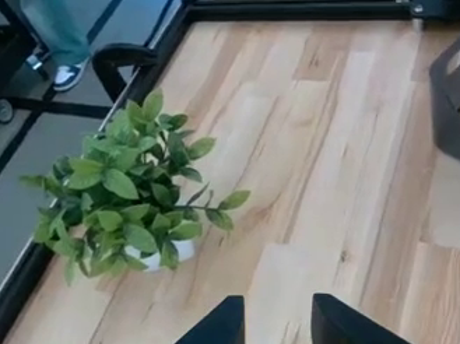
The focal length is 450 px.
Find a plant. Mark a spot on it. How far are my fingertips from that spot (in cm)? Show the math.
Where the fingertips would meet: pixel (282, 316), depth ≈ 11.0 cm
Plant: pixel (115, 190), depth ≈ 30.7 cm
Ahead = object depth - fingertip depth = 30.7 - 11.0 = 19.7 cm
Right of the fingertips ≈ -9.5 cm
Down from the fingertips ≈ -5.0 cm
Total distance = √(ahead² + right² + down²) = √(19.7² + (-9.5)² + (-5.0)²) = 22.4 cm
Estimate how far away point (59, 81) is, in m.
2.177
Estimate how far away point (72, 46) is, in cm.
217.8
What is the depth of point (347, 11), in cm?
56.2
